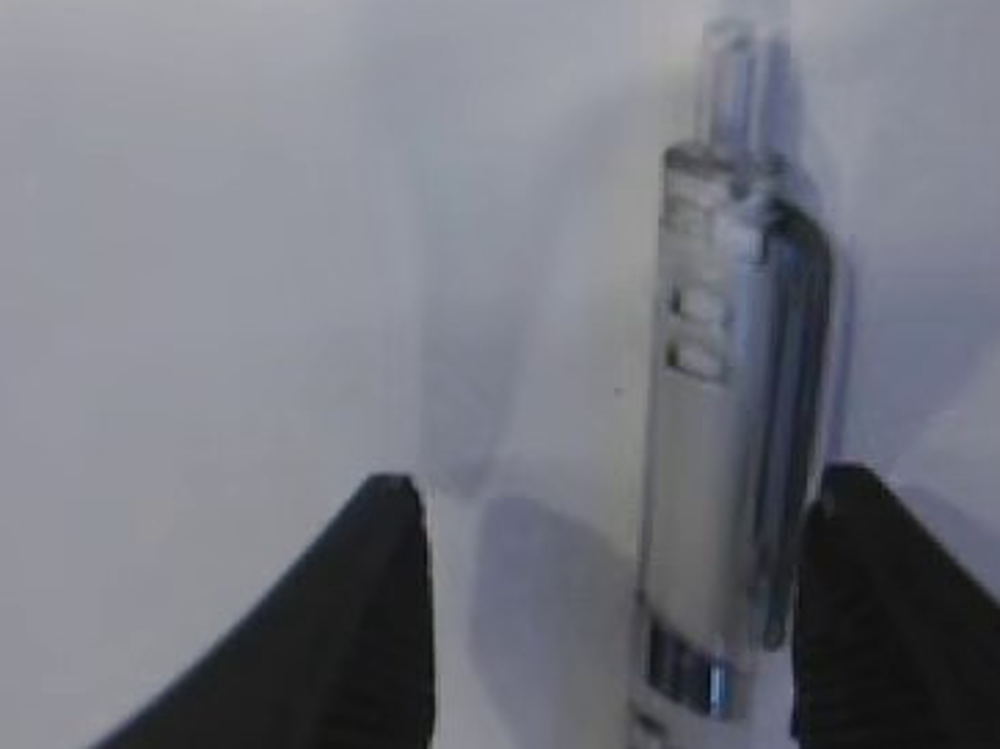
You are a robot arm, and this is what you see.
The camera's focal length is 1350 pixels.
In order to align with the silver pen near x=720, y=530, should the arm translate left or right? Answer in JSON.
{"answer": "right"}
